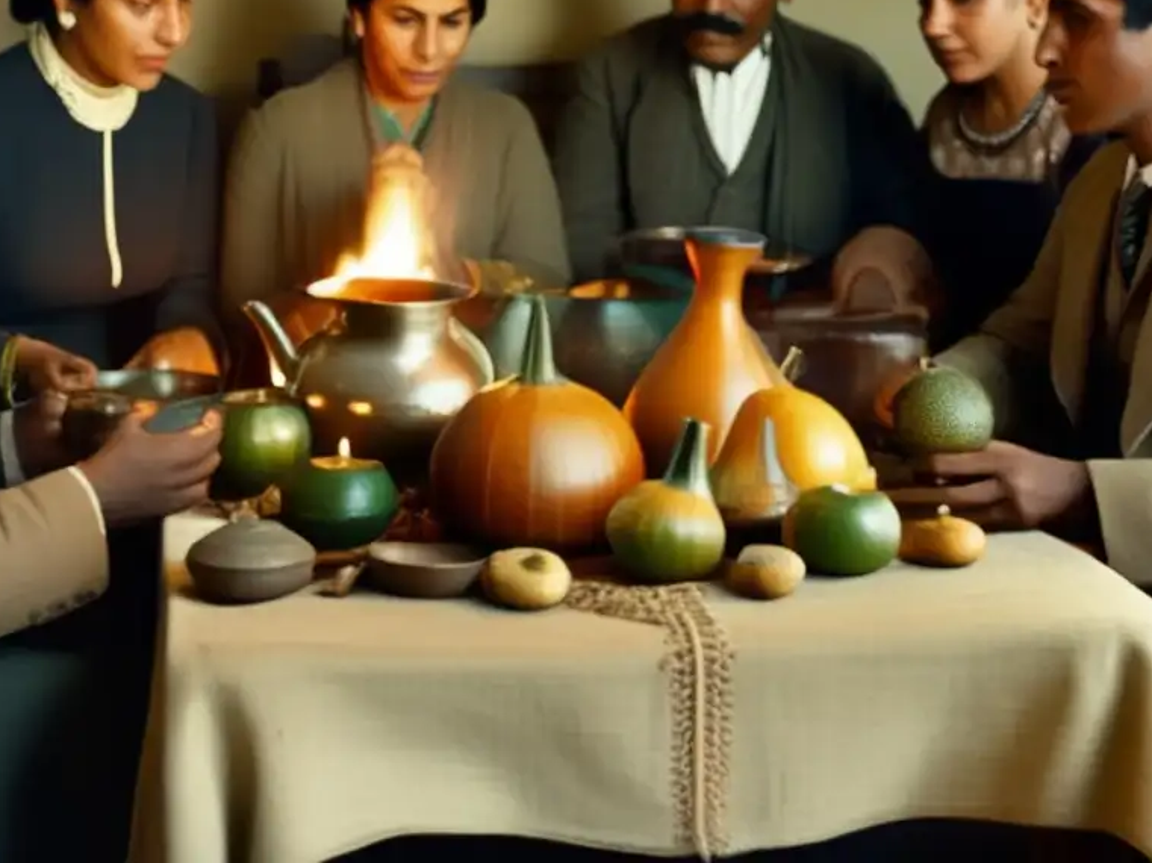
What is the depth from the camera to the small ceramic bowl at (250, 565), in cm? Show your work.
Opposite edges: (185, 560), (316, 560)
True size parallel to the image plane: about 10.7 cm
Apparent size = 316 - 185 = 131 px
Focal length: about 1740 px
Depth = focal length * true size / apparent size = 1740 * 10.7 / 131 = 142.1 cm
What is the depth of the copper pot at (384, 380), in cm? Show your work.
Opposite edges: (270, 359), (491, 359)
True size parallel to the image plane: about 21.7 cm
Apparent size = 491 - 270 = 221 px
Depth = focal length * true size / apparent size = 1740 * 21.7 / 221 = 170.9 cm
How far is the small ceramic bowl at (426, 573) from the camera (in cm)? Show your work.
Opposite edges: (365, 568), (480, 572)
True size parallel to the image plane: about 9.6 cm
Apparent size = sqrt((480 - 365)^2 + (572 - 568)^2) = 115 px
Depth = focal length * true size / apparent size = 1740 * 9.6 / 115 = 145.3 cm
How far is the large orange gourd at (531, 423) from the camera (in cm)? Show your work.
Opposite edges: (535, 300), (580, 550)
True size parallel to the image plane: about 22.3 cm
Apparent size = sqrt((580 - 535)^2 + (550 - 300)^2) = 254 px
Depth = focal length * true size / apparent size = 1740 * 22.3 / 254 = 152.8 cm
